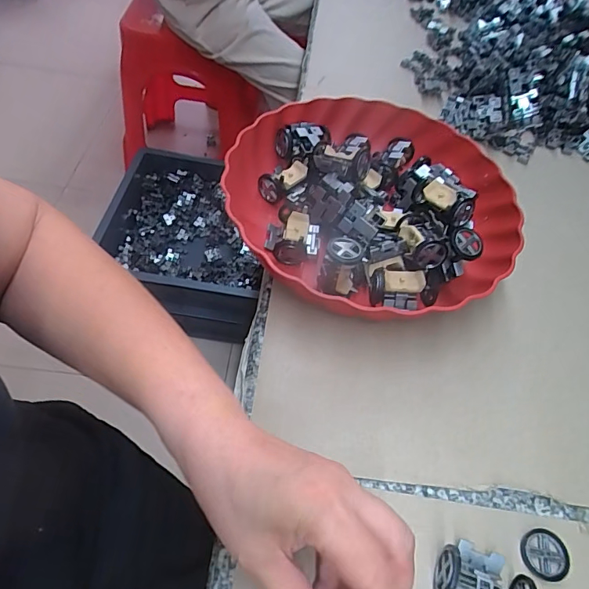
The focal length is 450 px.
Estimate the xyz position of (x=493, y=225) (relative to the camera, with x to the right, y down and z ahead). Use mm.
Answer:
(176, -61, 397)

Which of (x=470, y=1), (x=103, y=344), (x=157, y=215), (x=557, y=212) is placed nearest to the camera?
(x=103, y=344)

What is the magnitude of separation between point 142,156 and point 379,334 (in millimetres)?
1111

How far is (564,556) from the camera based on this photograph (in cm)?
27.4

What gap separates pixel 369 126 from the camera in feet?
1.53

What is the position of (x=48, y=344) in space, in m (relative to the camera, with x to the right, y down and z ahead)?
(-0.162, 0.033, 0.296)

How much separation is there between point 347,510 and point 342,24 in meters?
0.78

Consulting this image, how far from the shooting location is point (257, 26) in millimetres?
1144

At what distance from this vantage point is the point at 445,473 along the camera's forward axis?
29.6 centimetres

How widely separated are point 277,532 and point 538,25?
2.333ft

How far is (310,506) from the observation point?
202 mm

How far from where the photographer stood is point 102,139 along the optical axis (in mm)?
1598

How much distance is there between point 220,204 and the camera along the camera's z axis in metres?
1.25

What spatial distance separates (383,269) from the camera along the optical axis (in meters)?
0.35

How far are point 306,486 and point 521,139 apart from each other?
0.47m

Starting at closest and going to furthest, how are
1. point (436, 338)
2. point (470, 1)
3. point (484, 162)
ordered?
point (436, 338)
point (484, 162)
point (470, 1)

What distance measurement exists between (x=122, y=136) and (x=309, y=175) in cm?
135.1

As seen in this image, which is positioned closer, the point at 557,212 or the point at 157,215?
the point at 557,212

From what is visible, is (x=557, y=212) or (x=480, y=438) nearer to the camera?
(x=480, y=438)

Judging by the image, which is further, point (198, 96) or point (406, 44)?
point (198, 96)

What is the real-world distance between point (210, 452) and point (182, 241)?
41.26 inches

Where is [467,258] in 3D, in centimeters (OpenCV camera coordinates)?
(13.7, -2.9, 35.4)

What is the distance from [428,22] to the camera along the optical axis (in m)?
0.65
